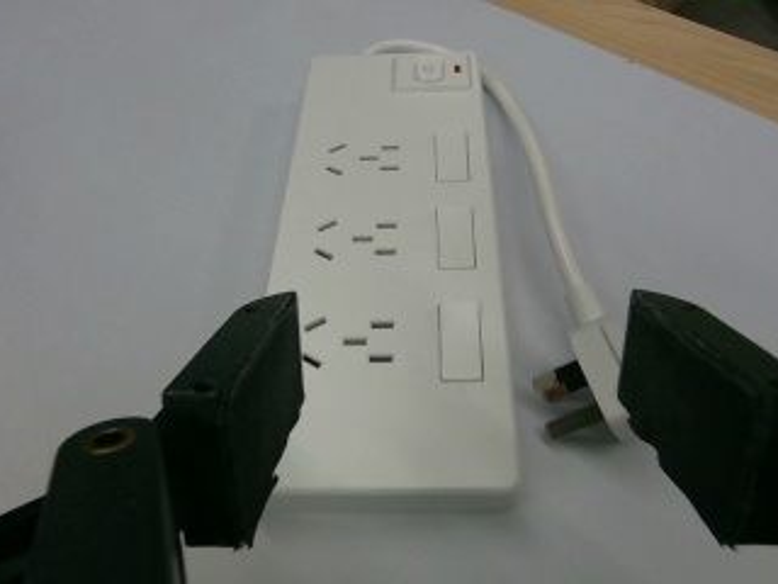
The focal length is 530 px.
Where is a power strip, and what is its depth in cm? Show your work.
Position in the image: (387, 261)
Edge pixels: (270, 283), (499, 280)
Span in the image = sqrt((499 - 270)^2 + (283 - 280)^2) = 229 px
Real span: about 8.3 cm
Depth = focal length * real span / span in the image = 530 * 8.3 / 229 = 19.2 cm
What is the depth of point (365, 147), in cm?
23.0
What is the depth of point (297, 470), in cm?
15.7
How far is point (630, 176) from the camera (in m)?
0.251
